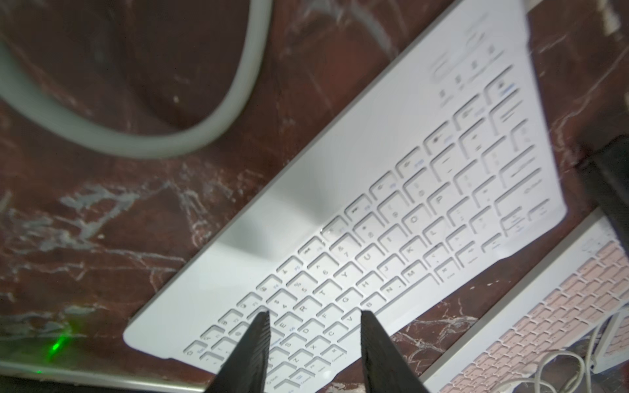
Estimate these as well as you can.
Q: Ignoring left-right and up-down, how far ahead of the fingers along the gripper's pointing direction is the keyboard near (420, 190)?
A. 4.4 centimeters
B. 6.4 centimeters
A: A. 4.4 centimeters
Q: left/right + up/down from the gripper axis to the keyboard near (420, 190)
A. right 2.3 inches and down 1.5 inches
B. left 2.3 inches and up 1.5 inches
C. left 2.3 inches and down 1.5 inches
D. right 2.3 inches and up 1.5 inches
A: D. right 2.3 inches and up 1.5 inches
